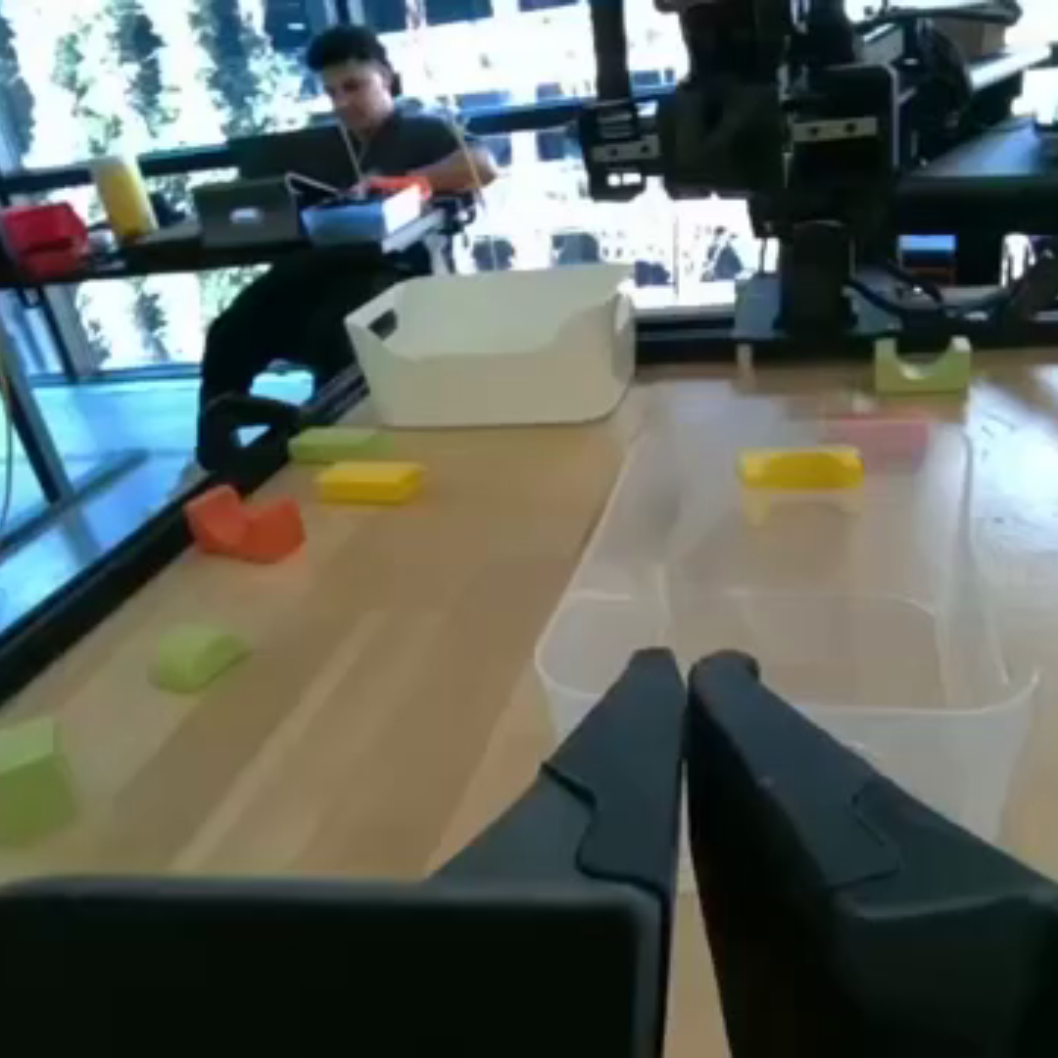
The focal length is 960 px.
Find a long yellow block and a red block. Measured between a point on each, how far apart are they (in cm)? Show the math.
Long yellow block: pixel (357, 483), depth ≈ 59.9 cm
Red block: pixel (239, 530), depth ≈ 54.2 cm
Difference across the image ≈ 6.1 cm
Depth difference = 59.9 − 54.2 = 5.7 cm
Straight-line distance = √(difference across the image² + depth difference²) = √(6.1² + 5.7²) = 8.3 cm
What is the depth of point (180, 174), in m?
3.202
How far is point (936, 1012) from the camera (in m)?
0.044
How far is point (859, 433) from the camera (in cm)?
60.6
